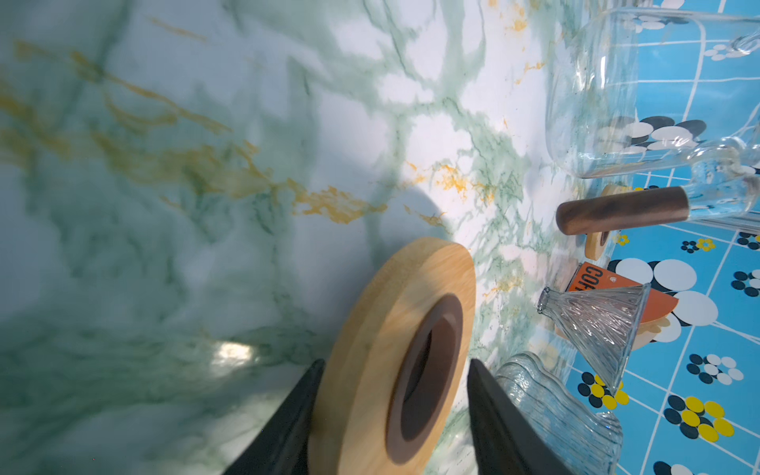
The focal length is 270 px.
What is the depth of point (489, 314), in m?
0.216
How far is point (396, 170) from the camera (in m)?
0.110
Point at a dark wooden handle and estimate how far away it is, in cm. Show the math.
Location: (661, 205)
Edges: (620, 194), (624, 228)
Apparent size = √((624 − 620)² + (228 − 194)²) = 34 px
True size ≈ 2.1 cm
Distance = focal length × true size / apparent size = 270 × 2.1 / 34 = 16.7 cm
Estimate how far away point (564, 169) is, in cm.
25.9
